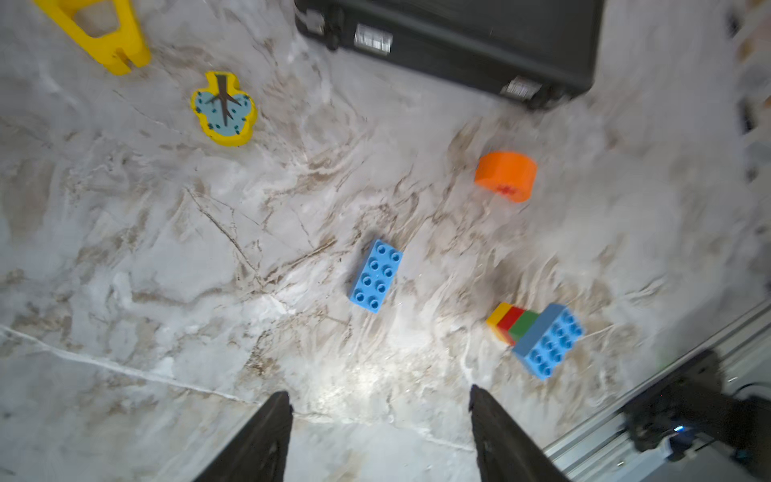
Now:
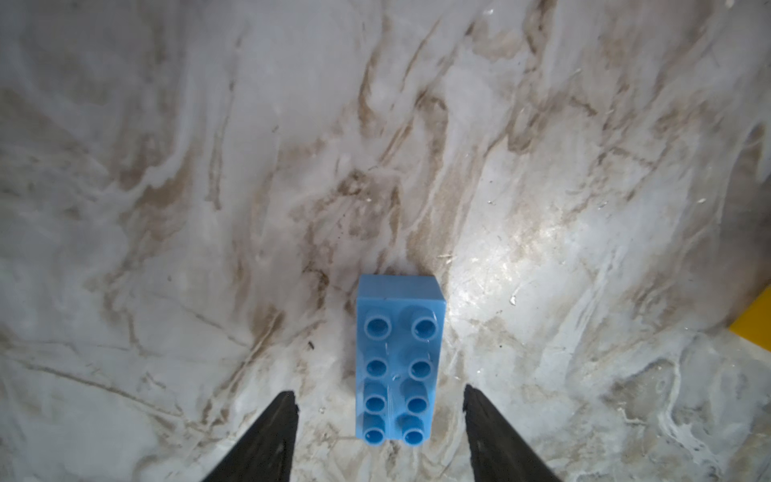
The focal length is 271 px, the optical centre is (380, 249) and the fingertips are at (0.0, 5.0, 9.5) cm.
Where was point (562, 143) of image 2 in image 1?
[447, 226]
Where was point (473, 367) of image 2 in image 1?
[398, 300]
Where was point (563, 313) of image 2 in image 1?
[435, 289]
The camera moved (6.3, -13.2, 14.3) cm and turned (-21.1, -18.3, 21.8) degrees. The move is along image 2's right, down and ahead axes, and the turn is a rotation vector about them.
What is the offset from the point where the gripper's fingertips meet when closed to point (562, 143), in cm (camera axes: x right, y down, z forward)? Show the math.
Match in image 1: (447, 226)
Lens distortion: small
With the camera's turn undone = (447, 226) rotated by (21.1, 18.3, -21.8) degrees = (526, 55)
Disparity in y = 55 - 143 = -88 px
Pixels from centre = 55 - 249 = -194 px
Depth = (focal length * move down - pixels from centre * move ahead) / disparity = (271 * (-13.2) - (-194) * 14.3) / (-88) = (-3577.2 - (-2774.2)) / (-88) = -803 / (-88) = 9.1 cm
Right of the camera: about 6.1 cm
Down from the camera: about -3.4 cm
From the fingertips = (right, down, depth) - fingertips = (6.1, -3.4, 9.1) - (0.0, 5.0, 9.5) = (6.1, -8.4, -0.4) cm
Would the fingertips close on that exact spot? no
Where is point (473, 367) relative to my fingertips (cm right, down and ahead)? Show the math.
Match in image 1: (398, 300)
Lens distortion: small
With the camera's turn undone = (398, 300) rotated by (21.1, 18.3, -21.8) degrees = (489, 172)
Disparity in y = 172 - 367 = -195 px
Pixels from centre = 172 - 249 = -77 px
Depth = (focal length * move down - pixels from centre * move ahead) / disparity = (271 * (-13.2) - (-77) * 14.3) / (-195) = (-3577.2 - (-1101.1)) / (-195) = -2476.1 / (-195) = 12.7 cm
Right of the camera: about 4.4 cm
Down from the camera: about 5.2 cm
From the fingertips = (right, down, depth) - fingertips = (4.4, 5.2, 12.7) - (0.0, 5.0, 9.5) = (4.4, 0.2, 3.2) cm
Would the fingertips close on that exact spot? no
